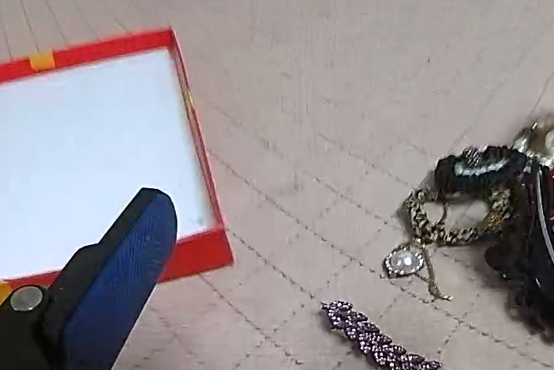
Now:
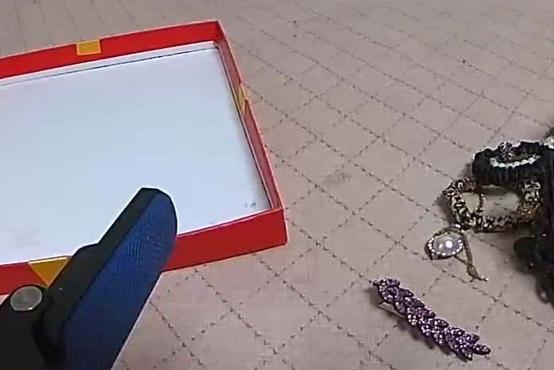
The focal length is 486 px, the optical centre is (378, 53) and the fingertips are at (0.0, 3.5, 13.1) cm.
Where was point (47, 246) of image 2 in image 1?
out of view
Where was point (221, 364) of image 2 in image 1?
out of view
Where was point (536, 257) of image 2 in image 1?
[510, 268]
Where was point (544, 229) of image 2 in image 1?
[522, 237]
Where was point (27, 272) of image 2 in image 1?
out of view
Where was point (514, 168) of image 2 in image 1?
[480, 175]
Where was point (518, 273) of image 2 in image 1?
[487, 290]
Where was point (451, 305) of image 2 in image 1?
[410, 328]
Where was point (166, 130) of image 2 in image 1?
[115, 142]
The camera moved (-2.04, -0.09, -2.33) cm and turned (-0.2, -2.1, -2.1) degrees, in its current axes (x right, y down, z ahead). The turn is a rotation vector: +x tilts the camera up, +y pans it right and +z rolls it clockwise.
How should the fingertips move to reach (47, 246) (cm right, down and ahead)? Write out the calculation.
Match in image 1: out of view, so can't triangulate
Estimated depth: about 23.0 cm
Right of the camera: about -20.3 cm
Down from the camera: about 11.8 cm
Offset = (right, down, depth) - fingertips = (-20.3, 11.8, 23.0) - (0.0, 3.5, 13.1) = (-20.3, 8.3, 9.9) cm
Is that point where the fingertips would close? no
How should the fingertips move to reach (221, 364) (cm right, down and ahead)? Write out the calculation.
Match in image 1: out of view, so can't triangulate
Estimated depth: about 19.2 cm
Right of the camera: about -7.6 cm
Down from the camera: about 15.1 cm
Offset = (right, down, depth) - fingertips = (-7.6, 15.1, 19.2) - (0.0, 3.5, 13.1) = (-7.6, 11.6, 6.1) cm
Is that point where the fingertips would close? no
